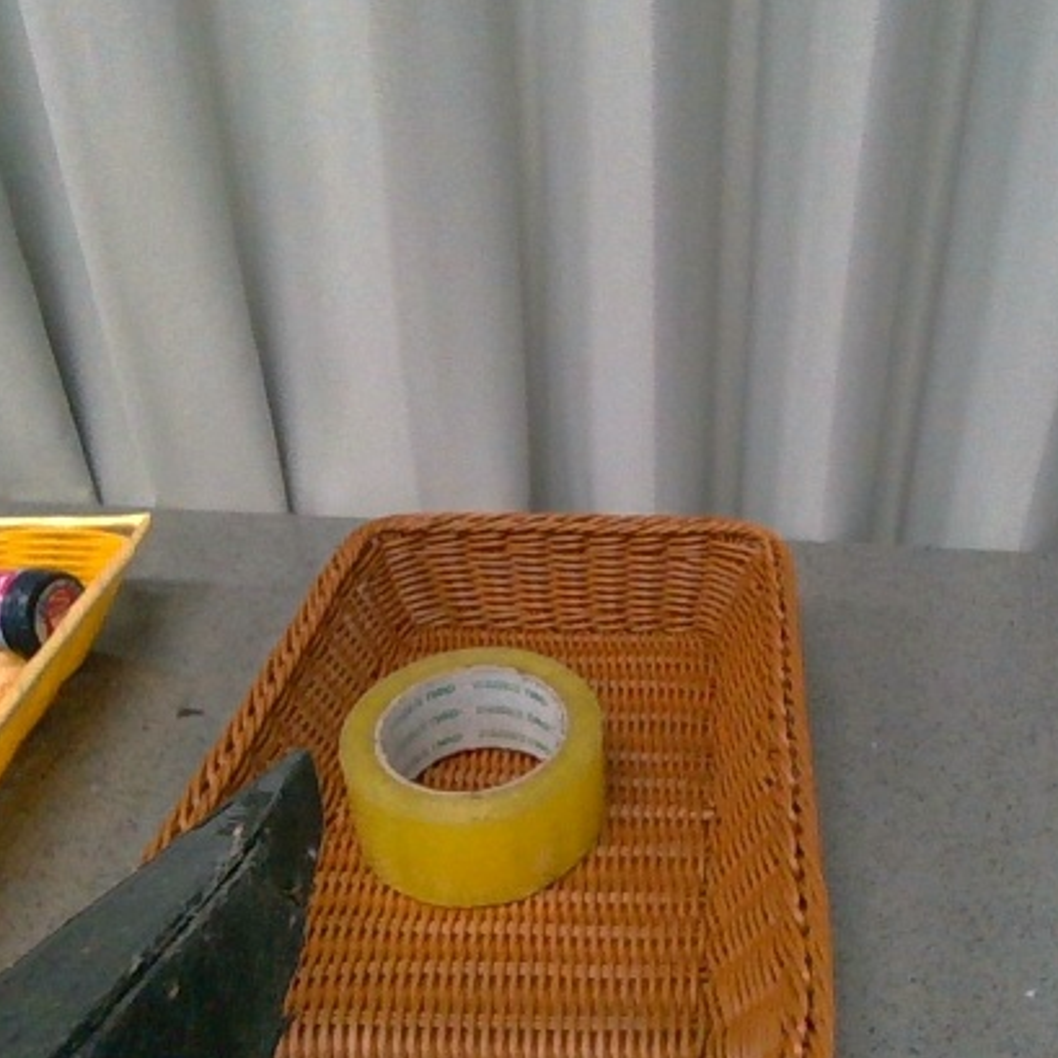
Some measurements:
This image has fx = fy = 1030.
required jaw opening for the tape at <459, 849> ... 0.104m.
